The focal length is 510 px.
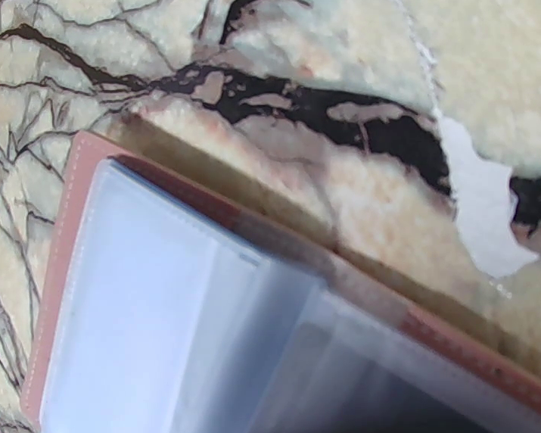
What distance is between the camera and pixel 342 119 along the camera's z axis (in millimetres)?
102

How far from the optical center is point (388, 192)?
9.6cm

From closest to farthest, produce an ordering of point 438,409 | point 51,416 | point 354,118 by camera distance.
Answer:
point 438,409
point 354,118
point 51,416

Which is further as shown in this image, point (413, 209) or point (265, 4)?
point (265, 4)

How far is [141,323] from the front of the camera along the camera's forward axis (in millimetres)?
119

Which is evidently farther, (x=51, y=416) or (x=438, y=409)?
(x=51, y=416)

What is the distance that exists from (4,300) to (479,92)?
0.188m

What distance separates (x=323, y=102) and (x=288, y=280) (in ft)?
0.123

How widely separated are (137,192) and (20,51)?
0.123 m

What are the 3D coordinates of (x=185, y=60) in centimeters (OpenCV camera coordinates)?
(-2.2, -4.2, 13.0)

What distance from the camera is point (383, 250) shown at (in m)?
0.096

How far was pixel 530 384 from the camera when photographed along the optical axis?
7.4 cm

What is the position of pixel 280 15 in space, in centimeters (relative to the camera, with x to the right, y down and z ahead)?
(0.3, -4.7, 11.3)

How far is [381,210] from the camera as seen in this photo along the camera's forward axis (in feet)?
0.316

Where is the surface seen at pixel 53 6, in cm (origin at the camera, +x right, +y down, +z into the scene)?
(-8.5, -8.6, 17.8)

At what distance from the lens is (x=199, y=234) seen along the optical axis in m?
0.109

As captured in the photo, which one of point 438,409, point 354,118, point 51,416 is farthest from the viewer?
point 51,416

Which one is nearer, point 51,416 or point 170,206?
point 170,206

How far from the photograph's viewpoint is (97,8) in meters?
0.158

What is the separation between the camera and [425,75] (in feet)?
0.301

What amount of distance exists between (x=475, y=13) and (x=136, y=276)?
0.096m

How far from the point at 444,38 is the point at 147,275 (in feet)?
0.277

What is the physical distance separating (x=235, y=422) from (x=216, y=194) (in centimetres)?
5.2
